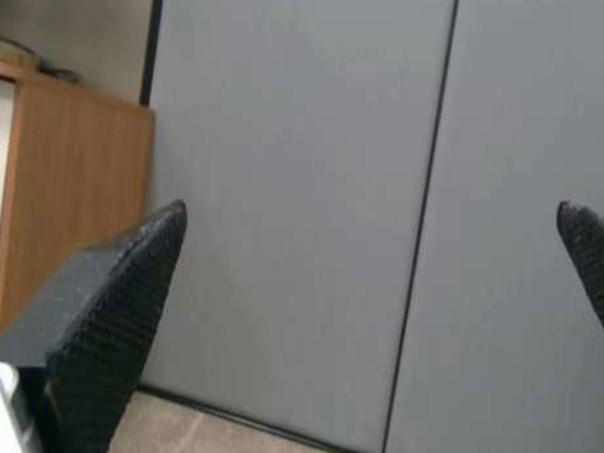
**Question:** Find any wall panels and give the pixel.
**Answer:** column 438, row 153

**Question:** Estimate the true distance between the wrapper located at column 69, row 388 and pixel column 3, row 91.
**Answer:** I can't see the wrapper here.

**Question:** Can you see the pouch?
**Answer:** No

